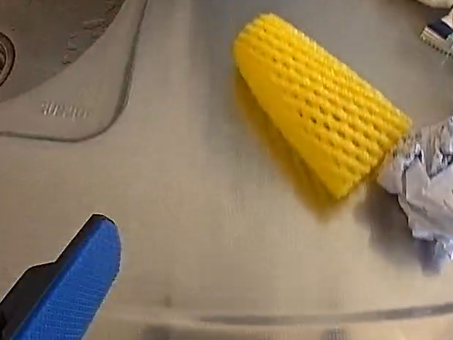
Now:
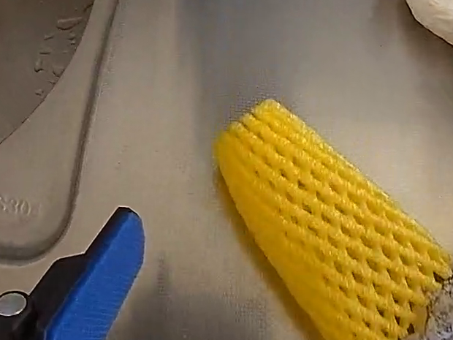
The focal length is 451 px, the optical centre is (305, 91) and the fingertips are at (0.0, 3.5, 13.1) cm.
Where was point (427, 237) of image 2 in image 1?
[389, 103]
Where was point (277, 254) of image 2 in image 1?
[276, 104]
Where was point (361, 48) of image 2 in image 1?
[341, 6]
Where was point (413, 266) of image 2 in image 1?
[378, 116]
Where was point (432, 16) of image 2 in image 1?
out of view
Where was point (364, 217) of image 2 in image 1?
[341, 83]
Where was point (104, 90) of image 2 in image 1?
[141, 48]
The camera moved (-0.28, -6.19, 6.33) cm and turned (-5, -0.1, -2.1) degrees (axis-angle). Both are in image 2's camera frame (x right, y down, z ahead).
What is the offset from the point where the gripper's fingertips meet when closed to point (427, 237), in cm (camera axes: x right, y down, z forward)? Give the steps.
Match in image 1: (389, 103)
Lens distortion: noticeable, but triangulation still works here
Without the rotation = (389, 103) rotated by (5, 0.1, 2.1) degrees = (390, 67)
Shift in y = 67 - 237 = -170 px
Pixels from centre = 67 - 91 = -24 px
Depth = (focal length * move down - pixels from centre * move ahead) / shift = (451 * (-6.19) - (-24) * 6.33) / (-170) = (-2791.69 - (-151.92)) / (-170) = -2639.77 / (-170) = 15.5 cm
Right of the camera: about 4.4 cm
Down from the camera: about 5.3 cm
From the fingertips = (right, down, depth) - fingertips = (4.4, 5.3, 15.5) - (0.0, 3.5, 13.1) = (4.4, 1.8, 2.4) cm
Between the fingers? no
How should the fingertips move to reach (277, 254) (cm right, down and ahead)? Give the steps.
Match in image 1: (276, 104)
Lens distortion: small
Without the rotation = (276, 104) rotated by (5, 0.1, 2.1) degrees = (277, 64)
Shift in y = 64 - 254 = -190 px
Pixels from centre = 64 - 91 = -27 px
Depth = (focal length * move down - pixels from centre * move ahead) / shift = (451 * (-6.19) - (-27) * 6.33) / (-190) = (-2791.69 - (-170.91)) / (-190) = -2620.78 / (-190) = 13.8 cm
Right of the camera: about -0.9 cm
Down from the camera: about 5.2 cm
From the fingertips = (right, down, depth) - fingertips = (-0.9, 5.2, 13.8) - (0.0, 3.5, 13.1) = (-0.9, 1.7, 0.7) cm
Between the fingers? no
